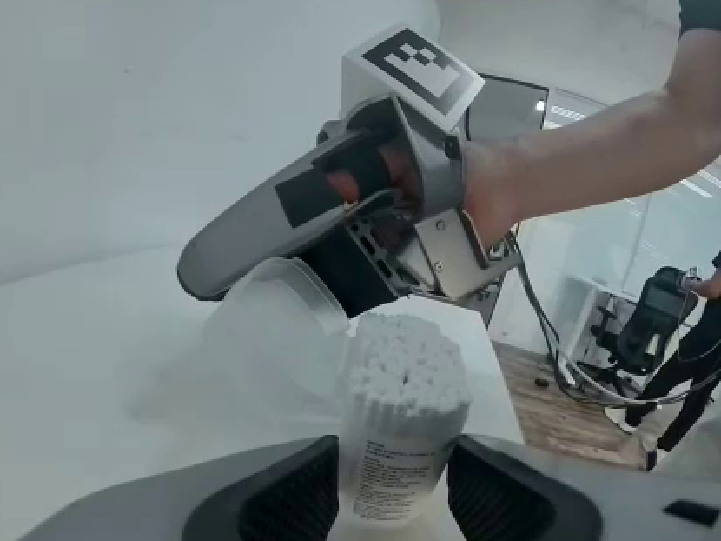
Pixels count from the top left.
To pick up the cotton swab container at (396, 456), how wide is it across (cm)?
around 3.9 cm
